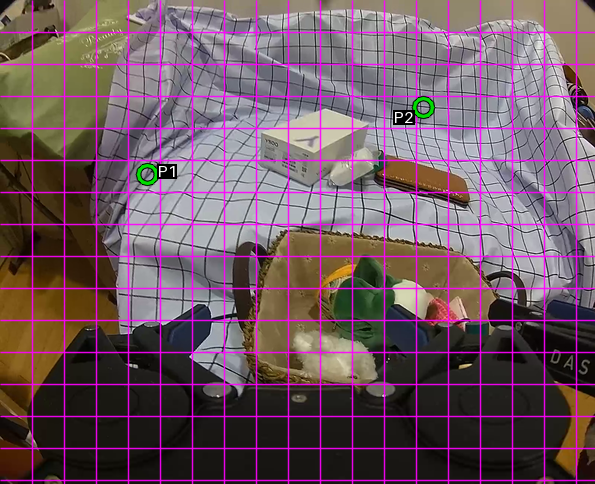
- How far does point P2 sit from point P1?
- 22.7 in.
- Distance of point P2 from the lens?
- 20.9 in.
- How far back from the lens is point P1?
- 14.9 in.
